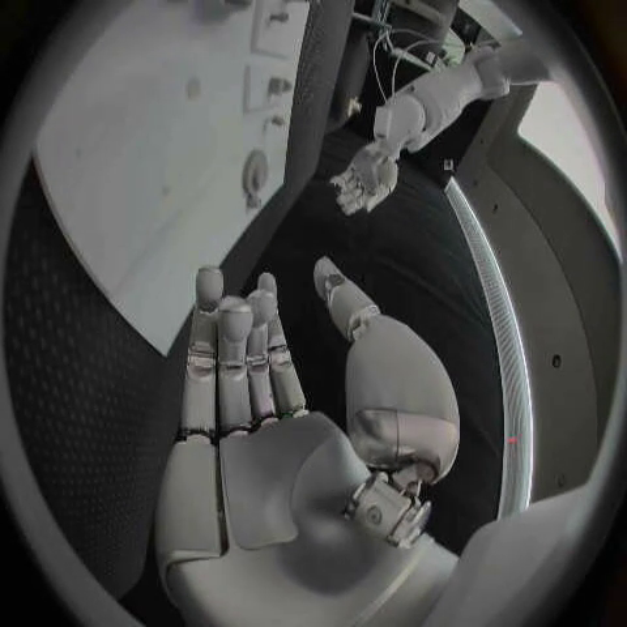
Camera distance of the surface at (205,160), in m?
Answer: 0.142 m.
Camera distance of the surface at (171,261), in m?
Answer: 0.150 m.
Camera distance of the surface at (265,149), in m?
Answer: 0.253 m.
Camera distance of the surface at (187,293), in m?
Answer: 0.193 m.
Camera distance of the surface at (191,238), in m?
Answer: 0.169 m.
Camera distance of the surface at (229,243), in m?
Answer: 0.260 m.
